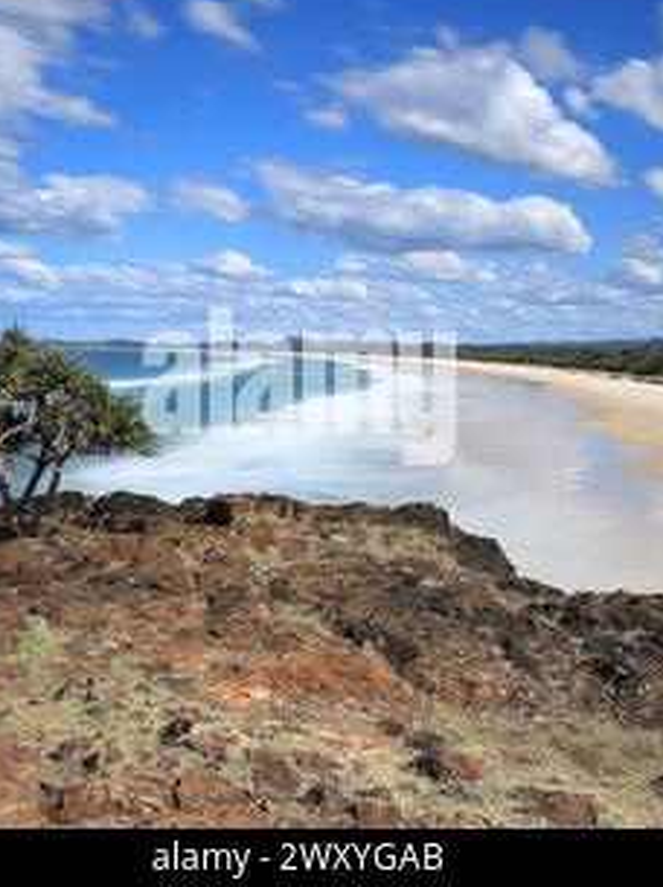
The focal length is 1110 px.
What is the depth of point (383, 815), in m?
8.359
